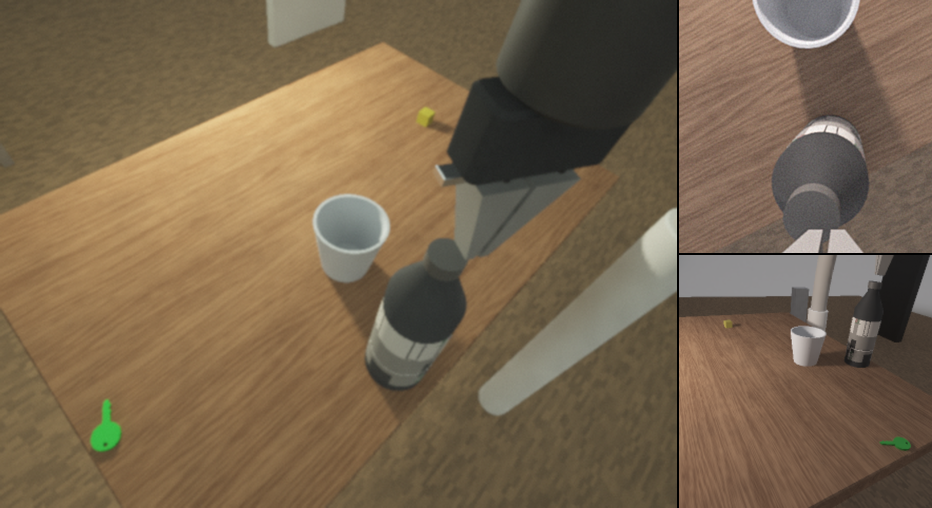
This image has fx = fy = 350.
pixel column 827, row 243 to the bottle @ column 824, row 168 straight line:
1.040 m
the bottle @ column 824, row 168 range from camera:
0.213 m
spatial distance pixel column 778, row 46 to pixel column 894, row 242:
0.972 m
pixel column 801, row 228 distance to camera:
0.185 m
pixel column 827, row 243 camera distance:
1.183 m
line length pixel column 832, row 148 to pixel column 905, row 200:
0.983 m
